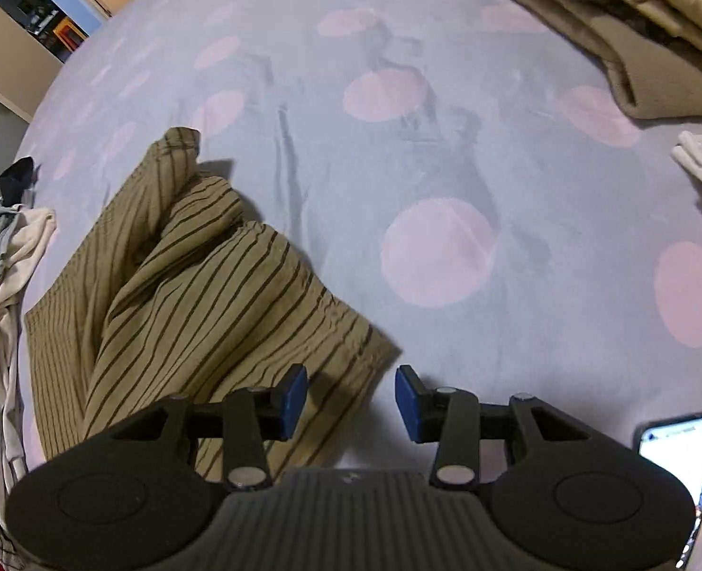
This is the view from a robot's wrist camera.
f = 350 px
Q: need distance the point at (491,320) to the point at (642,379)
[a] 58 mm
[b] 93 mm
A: b
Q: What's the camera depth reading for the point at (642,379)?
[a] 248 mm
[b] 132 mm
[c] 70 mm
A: b
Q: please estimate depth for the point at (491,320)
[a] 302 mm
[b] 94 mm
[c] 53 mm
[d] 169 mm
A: d
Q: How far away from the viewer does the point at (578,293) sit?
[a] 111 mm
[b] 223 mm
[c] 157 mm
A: c
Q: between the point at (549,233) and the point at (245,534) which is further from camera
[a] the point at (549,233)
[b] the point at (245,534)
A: a
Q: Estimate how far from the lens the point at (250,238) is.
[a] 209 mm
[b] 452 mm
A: a
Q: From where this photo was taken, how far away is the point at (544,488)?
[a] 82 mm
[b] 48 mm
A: b
